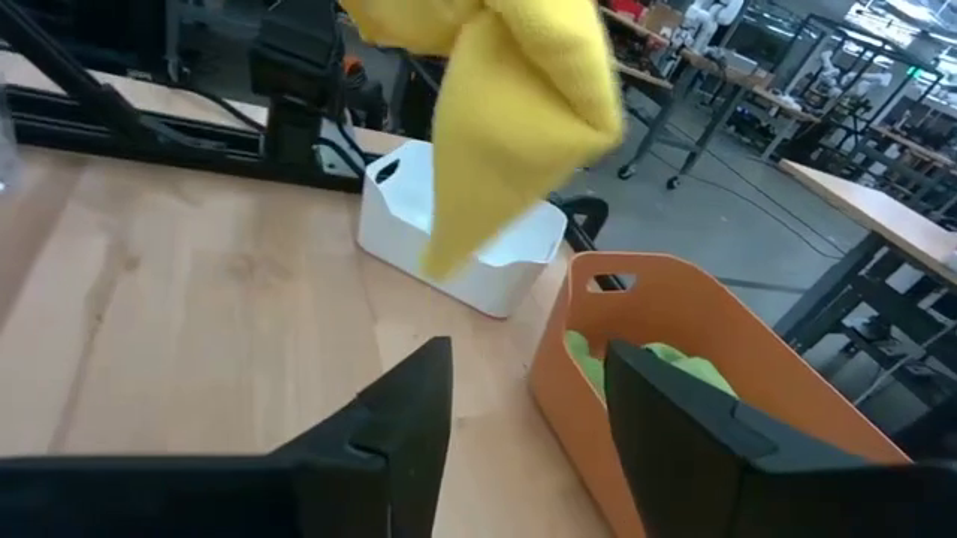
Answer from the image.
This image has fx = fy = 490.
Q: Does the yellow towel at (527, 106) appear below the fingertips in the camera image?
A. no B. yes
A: A
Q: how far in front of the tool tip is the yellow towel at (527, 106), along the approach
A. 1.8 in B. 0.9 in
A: A
